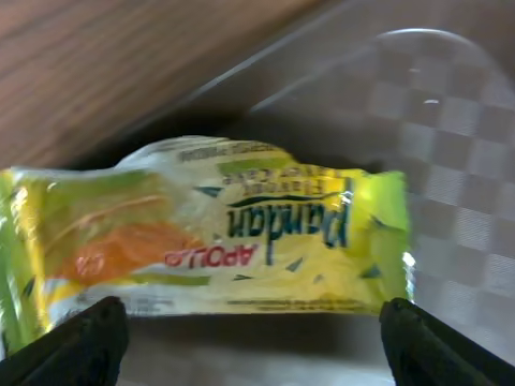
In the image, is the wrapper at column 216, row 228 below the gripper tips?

no

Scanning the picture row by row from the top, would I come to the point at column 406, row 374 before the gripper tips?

no

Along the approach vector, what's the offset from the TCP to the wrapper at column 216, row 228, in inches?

0.7 in

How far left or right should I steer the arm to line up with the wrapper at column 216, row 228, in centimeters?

left 1.1 cm

